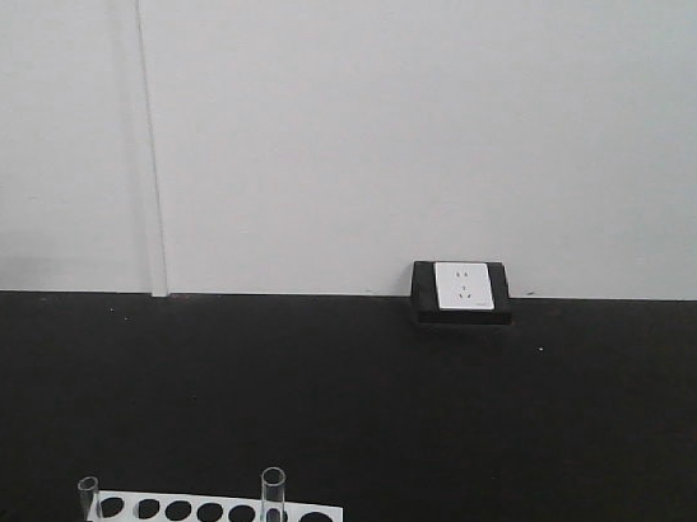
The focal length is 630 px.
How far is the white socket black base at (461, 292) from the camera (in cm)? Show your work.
Physical size: about 10.4 cm
Opposite edges: (461, 261), (461, 324)
Apparent size = 324 - 261 = 63 px
Depth = focal length * physical size / apparent size = 630 * 10.4 / 63 = 104.0 cm
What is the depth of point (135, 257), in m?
1.069
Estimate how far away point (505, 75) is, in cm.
92.8
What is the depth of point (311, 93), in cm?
94.4
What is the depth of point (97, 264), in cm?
107.5
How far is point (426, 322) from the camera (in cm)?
99.4
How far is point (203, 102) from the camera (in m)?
0.953
